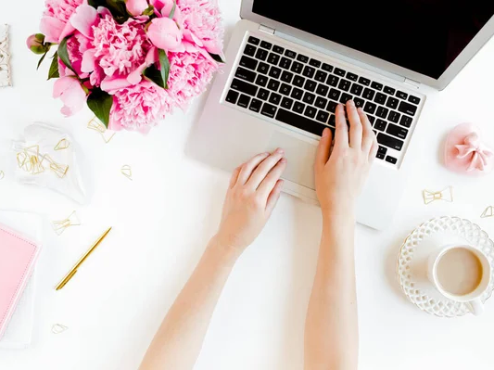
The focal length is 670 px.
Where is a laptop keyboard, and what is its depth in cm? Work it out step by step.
Location: (318, 94)
Endpoints: (236, 70), (411, 123)
Size in the image = sqrt((411 - 236)^2 + (123 - 70)^2) = 183 px
Actual size: about 27.1 cm
Distance = focal length * actual size / size in the image = 670 * 27.1 / 183 = 99.2 cm
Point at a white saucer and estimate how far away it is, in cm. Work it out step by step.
Location: (423, 252)
Endpoints: (410, 300), (473, 223)
Size in the image = sqrt((473 - 410)^2 + (300 - 223)^2) = 99 px
Actual size: about 14.8 cm
Distance = focal length * actual size / size in the image = 670 * 14.8 / 99 = 100.2 cm
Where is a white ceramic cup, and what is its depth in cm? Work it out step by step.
Location: (471, 296)
Endpoints: (436, 251), (482, 312)
Size in the image = sqrt((482 - 436)^2 + (312 - 251)^2) = 76 px
Actual size: about 10.6 cm
Distance = focal length * actual size / size in the image = 670 * 10.6 / 76 = 93.4 cm
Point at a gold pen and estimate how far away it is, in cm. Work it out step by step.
Location: (82, 261)
Endpoints: (57, 290), (110, 227)
Size in the image = sqrt((110 - 57)^2 + (290 - 227)^2) = 82 px
Actual size: about 12.9 cm
Distance = focal length * actual size / size in the image = 670 * 12.9 / 82 = 105.4 cm
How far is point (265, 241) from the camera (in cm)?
104.5
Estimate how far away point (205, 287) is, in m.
1.01
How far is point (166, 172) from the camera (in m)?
1.05
